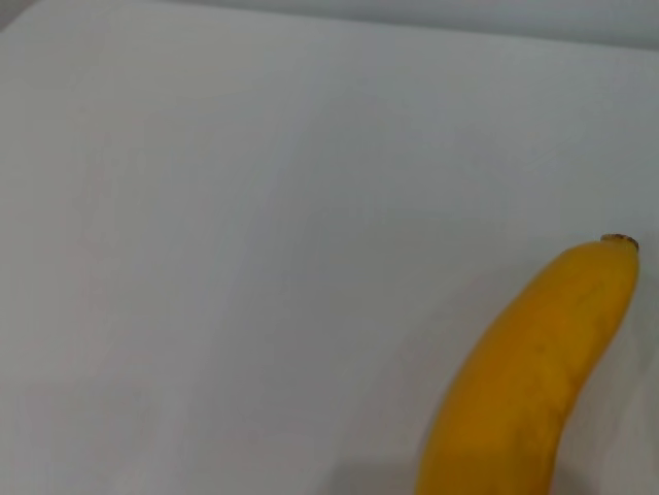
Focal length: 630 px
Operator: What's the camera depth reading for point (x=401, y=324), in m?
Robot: 0.282 metres
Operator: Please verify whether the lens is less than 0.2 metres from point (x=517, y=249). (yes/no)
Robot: no
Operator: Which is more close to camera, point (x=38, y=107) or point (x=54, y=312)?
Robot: point (x=54, y=312)
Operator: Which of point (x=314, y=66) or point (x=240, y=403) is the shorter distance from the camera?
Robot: point (x=240, y=403)
